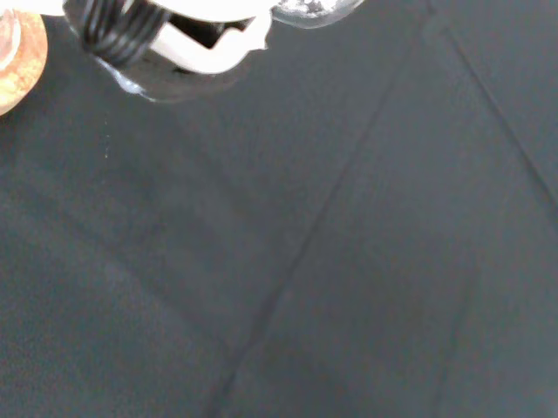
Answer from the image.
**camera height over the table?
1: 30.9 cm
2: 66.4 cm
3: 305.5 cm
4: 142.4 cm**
1: 30.9 cm

